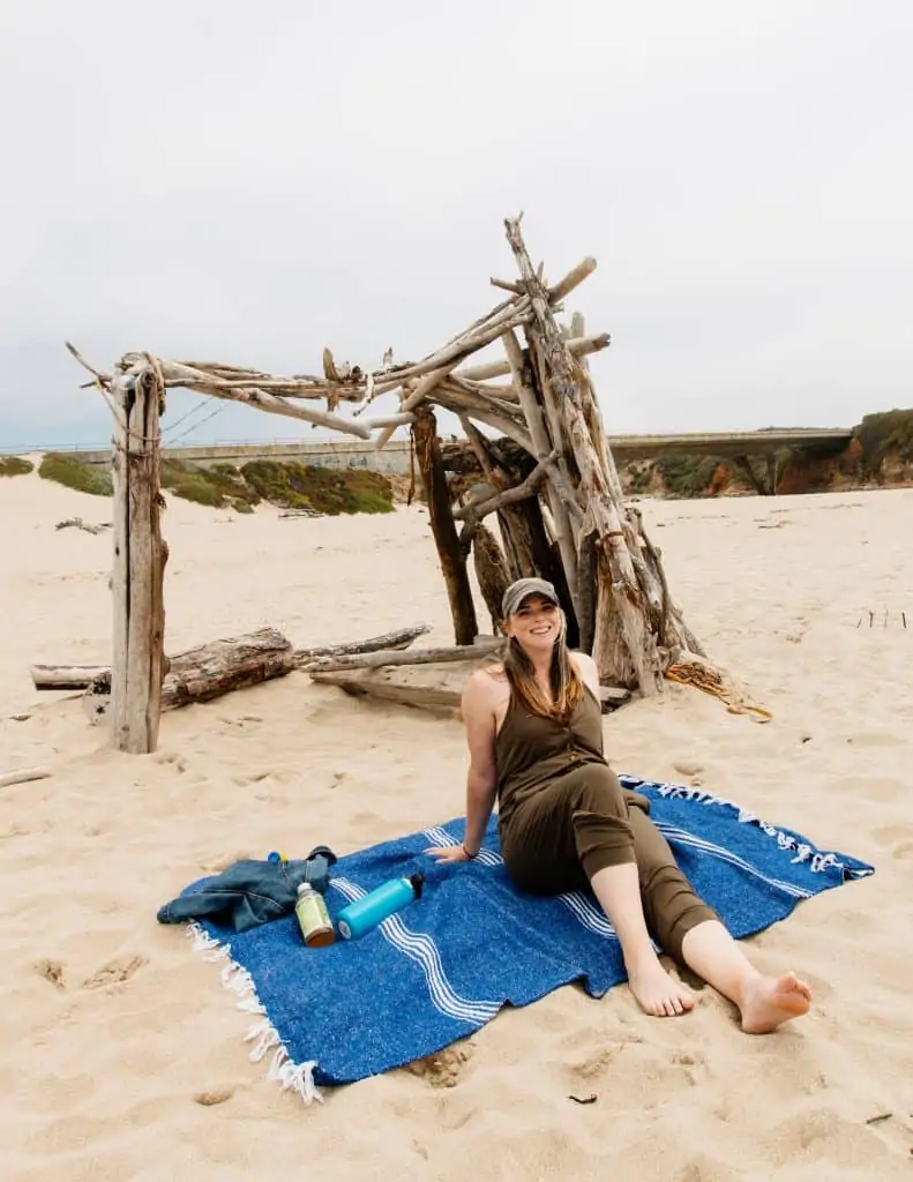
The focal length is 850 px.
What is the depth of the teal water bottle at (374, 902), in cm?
310.4
